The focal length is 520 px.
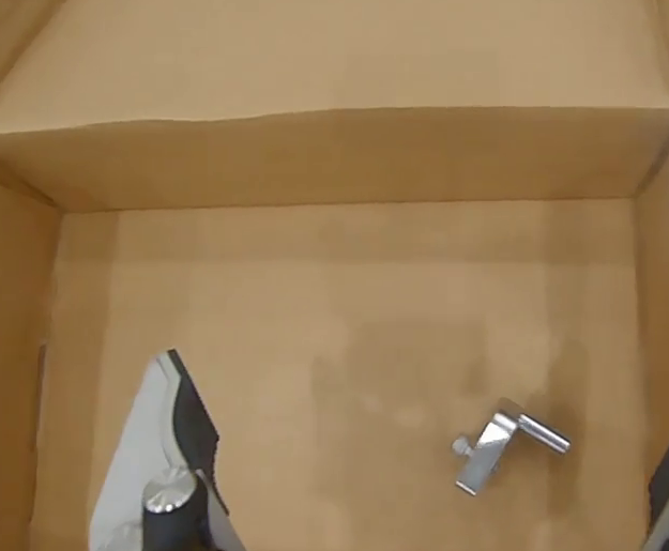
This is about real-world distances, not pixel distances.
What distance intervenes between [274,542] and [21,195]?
21.1 centimetres

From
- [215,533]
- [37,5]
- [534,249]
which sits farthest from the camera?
[37,5]

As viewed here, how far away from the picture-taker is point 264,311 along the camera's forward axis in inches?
10.32

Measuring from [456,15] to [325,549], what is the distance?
23.9cm

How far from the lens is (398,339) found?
0.794 feet

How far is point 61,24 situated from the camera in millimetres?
284

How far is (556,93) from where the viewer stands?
0.602ft

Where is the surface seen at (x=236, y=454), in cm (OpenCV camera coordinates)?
(-4.5, 8.5, 24.8)

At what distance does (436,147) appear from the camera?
21.4cm

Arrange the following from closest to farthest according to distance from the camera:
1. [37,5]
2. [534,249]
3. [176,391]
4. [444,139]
[176,391] → [444,139] → [534,249] → [37,5]

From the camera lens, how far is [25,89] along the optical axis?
25.7 cm

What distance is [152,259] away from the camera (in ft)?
0.932

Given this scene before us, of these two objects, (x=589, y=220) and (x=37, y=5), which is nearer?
(x=589, y=220)

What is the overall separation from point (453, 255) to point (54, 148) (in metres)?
0.188

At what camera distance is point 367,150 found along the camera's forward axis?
0.222 metres

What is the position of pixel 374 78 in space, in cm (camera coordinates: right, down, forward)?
(1.7, -7.7, 20.5)

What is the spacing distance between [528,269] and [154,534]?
0.200 m

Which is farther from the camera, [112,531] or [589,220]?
[589,220]

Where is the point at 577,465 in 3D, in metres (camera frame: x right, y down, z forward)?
(0.108, 0.084, 0.206)

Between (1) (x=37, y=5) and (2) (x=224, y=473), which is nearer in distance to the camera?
(2) (x=224, y=473)

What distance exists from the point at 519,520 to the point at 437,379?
0.073 m

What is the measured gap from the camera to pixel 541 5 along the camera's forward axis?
0.208 meters

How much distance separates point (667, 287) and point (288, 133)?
0.166 meters
